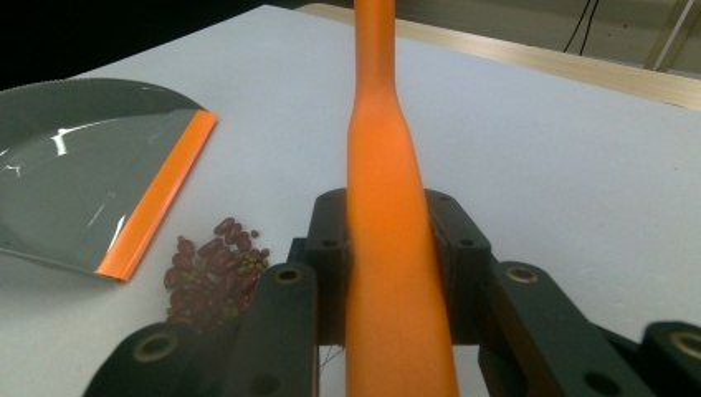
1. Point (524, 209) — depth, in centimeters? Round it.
22
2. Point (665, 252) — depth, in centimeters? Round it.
19
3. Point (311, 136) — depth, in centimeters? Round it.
30
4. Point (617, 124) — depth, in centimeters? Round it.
27
